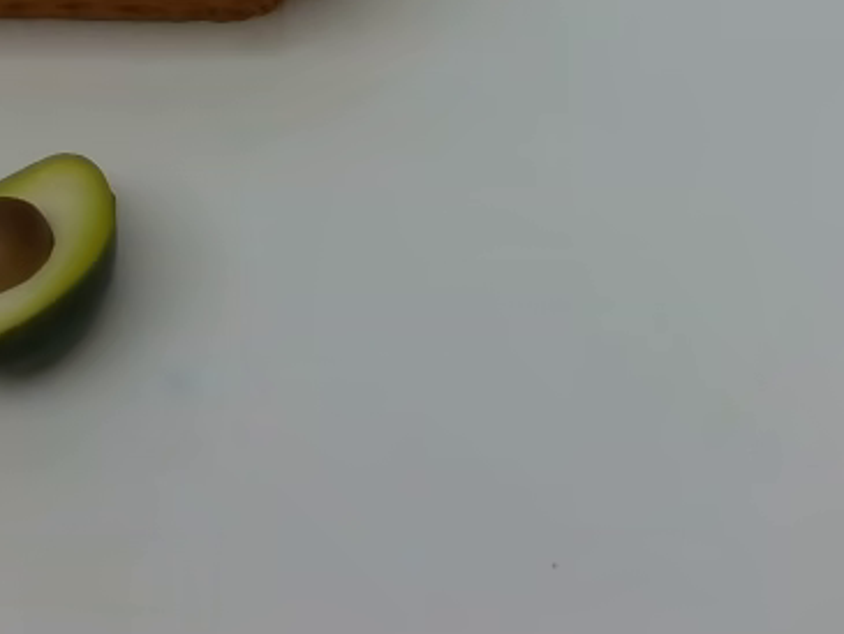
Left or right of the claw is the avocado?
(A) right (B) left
(B) left
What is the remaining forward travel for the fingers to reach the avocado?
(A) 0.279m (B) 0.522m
(A) 0.279m
